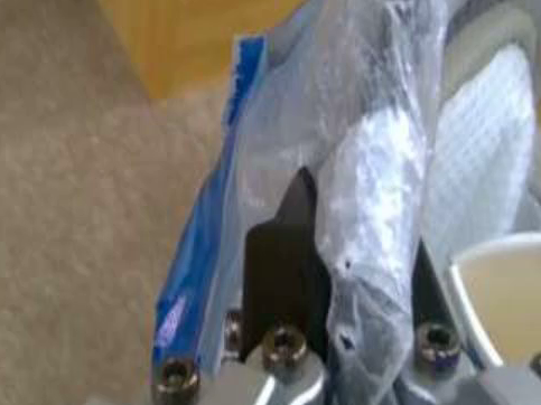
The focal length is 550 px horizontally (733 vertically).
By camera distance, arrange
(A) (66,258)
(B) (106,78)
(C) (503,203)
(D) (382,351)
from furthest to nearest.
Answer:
(B) (106,78), (A) (66,258), (C) (503,203), (D) (382,351)

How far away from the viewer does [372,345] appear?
0.103 meters

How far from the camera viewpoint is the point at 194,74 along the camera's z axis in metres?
0.559

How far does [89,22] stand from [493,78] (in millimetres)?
508

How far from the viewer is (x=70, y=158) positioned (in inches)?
19.23

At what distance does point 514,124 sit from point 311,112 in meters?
0.075

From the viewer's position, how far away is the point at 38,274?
42.5 cm

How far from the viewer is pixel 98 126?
51.5 centimetres

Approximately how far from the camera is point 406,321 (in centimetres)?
10.4

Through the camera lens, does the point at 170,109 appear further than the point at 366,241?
Yes

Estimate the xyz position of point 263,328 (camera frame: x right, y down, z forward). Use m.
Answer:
(-0.001, 0.019, 0.110)

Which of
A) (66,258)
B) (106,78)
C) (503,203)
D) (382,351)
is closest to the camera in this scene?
(382,351)

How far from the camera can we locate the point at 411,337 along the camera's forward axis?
0.104m

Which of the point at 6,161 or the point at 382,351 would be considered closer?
the point at 382,351

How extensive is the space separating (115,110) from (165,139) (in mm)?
54

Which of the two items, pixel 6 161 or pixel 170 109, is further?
pixel 170 109

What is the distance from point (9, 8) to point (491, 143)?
21.23 inches

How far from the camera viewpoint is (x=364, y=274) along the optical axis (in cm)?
10.4

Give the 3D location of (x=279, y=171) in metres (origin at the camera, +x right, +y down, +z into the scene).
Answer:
(0.002, -0.006, 0.144)

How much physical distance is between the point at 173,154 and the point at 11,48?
7.19 inches

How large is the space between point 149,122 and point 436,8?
1.449 feet

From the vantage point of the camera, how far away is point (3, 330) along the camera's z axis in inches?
15.57

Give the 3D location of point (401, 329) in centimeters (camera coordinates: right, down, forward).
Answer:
(2.5, 1.8, 10.3)
